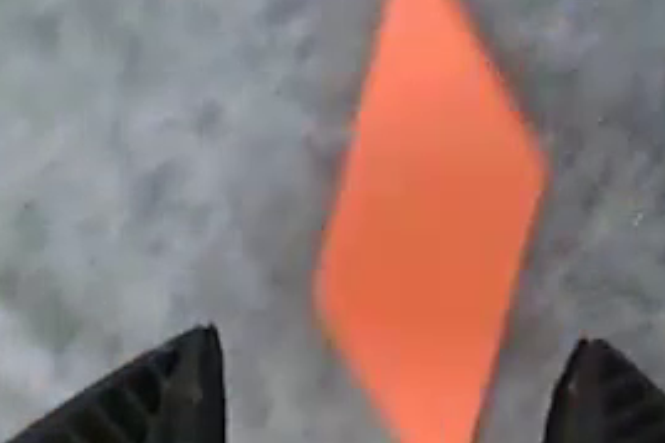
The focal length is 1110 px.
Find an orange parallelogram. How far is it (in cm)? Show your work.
Position in the image: (431, 216)
Edges: (338, 199), (527, 248)
Apparent size = √((527 − 338)² + (248 − 199)²) = 195 px
True size ≈ 2.6 cm
Distance = focal length × true size ÷ apparent size = 1110 × 2.6 ÷ 195 = 14.8 cm
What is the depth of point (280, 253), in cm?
15.4
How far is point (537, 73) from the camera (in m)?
0.153
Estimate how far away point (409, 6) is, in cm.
14.4
